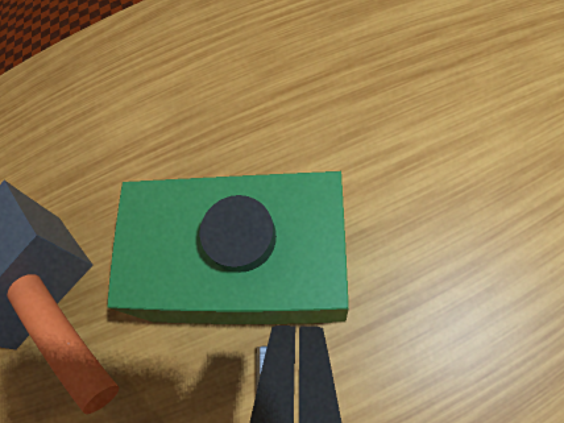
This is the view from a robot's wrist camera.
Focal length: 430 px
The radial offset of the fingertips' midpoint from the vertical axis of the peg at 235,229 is 4.7 centimetres.
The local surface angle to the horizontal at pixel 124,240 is 0°.
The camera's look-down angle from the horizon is 68°.
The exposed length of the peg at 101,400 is 6.8 centimetres.
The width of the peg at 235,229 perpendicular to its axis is 2.8 centimetres.
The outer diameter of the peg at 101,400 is 2.0 centimetres.
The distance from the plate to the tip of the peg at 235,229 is 0.9 centimetres.
